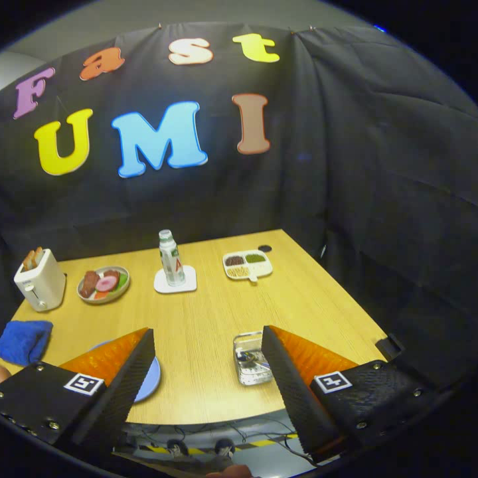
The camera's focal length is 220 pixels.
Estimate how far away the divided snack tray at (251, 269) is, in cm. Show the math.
True size ≈ 15.9 cm
Edges: (224, 268), (271, 264)
Size in the image = √((271 - 224)² + (268 - 264)²) = 47 px
Depth = focal length · true size / size in the image = 220 · 15.9 / 47 = 74.4 cm
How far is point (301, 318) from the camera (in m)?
0.488
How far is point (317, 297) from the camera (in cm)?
54.1
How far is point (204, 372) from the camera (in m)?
0.383
